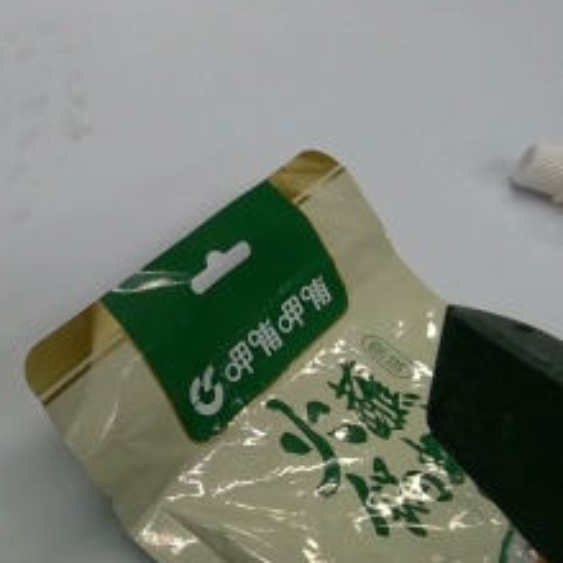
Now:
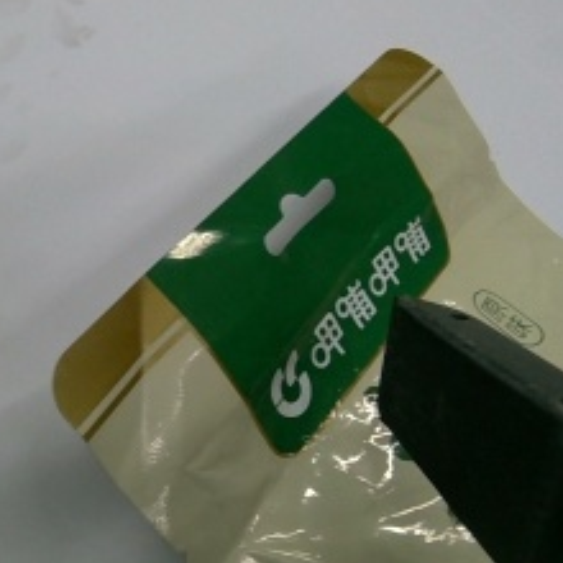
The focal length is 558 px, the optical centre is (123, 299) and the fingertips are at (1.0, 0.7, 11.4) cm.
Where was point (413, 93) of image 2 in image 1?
[321, 183]
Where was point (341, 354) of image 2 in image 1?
[250, 373]
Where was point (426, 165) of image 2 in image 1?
[328, 237]
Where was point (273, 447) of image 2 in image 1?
[189, 435]
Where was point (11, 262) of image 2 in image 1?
[11, 296]
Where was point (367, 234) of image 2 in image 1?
[276, 284]
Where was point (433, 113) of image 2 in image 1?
[337, 199]
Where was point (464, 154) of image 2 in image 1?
[362, 231]
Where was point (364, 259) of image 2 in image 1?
[274, 304]
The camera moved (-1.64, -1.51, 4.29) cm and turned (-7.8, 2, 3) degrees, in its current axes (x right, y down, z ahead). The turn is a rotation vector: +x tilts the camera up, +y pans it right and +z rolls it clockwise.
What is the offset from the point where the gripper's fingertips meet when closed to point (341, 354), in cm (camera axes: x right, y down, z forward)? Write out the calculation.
Match in image 1: (250, 373)
Lens distortion: small
Without the rotation = (250, 373) rotated by (7.8, -2, -3) degrees = (230, 290)
Shift in x = 230 - 341 = -111 px
Pixels from centre = 230 - 123 = 107 px
Depth = (focal length * move right - pixels from centre * move ahead) / shift = (558 * (-1.64) - 107 * 4.29) / (-111) = (-915.12 - 459.03) / (-111) = -1374.15 / (-111) = 12.4 cm
Right of the camera = (x - centre x) * depth / focal length = (341 - 123) * 12.4 / 558 = 4.8 cm
Down from the camera = (y - centre y) * depth / focal length = (354 - 299) * 12.4 / 558 = 1.2 cm
Offset = (right, down, depth) - fingertips = (4.8, 1.2, 12.4) - (1.0, 0.7, 11.4) = (3.8, 0.5, 1.0) cm
Between the fingers? maybe
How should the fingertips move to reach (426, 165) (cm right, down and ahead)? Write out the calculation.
Match in image 1: (328, 237)
Lens distortion: small
Without the rotation = (328, 237) rotated by (7.8, -2, -3) degrees = (306, 149)
Shift in x = 306 - 426 = -120 px
Pixels from centre = 306 - 123 = 183 px
Depth = (focal length * move right - pixels from centre * move ahead) / shift = (558 * (-1.64) - 183 * 4.29) / (-120) = (-915.12 - 785.07) / (-120) = -1700.19 / (-120) = 14.2 cm
Right of the camera = (x - centre x) * depth / focal length = (426 - 123) * 14.2 / 558 = 7.7 cm
Down from the camera = (y - centre y) * depth / focal length = (165 - 299) * 14.2 / 558 = -3.4 cm
Offset = (right, down, depth) - fingertips = (7.7, -3.4, 14.2) - (1.0, 0.7, 11.4) = (6.7, -4.1, 2.8) cm
Between the fingers? no
